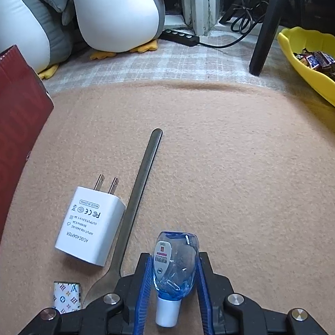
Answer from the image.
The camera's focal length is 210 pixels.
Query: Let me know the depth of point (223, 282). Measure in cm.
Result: It's about 8.3 cm away.
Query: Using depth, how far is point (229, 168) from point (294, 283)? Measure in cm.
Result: approx 9.9 cm
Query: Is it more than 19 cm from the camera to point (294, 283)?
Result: Nope
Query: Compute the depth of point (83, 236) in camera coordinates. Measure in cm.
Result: Depth: 12.1 cm.
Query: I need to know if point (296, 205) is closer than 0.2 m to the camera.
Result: Yep
